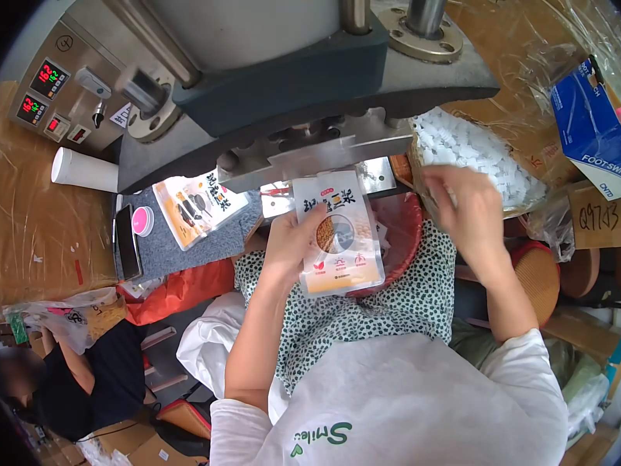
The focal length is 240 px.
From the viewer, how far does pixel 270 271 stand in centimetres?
27.9

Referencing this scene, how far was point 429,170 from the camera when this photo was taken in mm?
222

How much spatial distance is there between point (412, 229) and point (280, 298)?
15.25 inches

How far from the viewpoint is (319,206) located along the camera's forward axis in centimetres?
31.0

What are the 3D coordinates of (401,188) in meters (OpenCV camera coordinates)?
(0.142, -0.071, 0.351)

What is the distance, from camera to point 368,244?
0.967 ft

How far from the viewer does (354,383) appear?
0.745 ft

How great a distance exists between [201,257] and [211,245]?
0.03 meters

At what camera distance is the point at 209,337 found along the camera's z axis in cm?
56.1

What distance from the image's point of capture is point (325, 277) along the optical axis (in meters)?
0.29

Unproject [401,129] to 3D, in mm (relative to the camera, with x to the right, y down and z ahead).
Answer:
(89, -102, 208)

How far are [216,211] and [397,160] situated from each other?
309 millimetres

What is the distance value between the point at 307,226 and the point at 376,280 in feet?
0.36

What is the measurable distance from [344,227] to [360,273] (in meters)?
0.06

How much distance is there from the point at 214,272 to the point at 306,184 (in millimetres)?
559

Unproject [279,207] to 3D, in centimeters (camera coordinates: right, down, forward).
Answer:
(-5.0, -4.1, 37.9)

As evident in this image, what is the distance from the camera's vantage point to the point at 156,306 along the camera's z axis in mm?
585

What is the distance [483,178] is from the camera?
19.8 cm
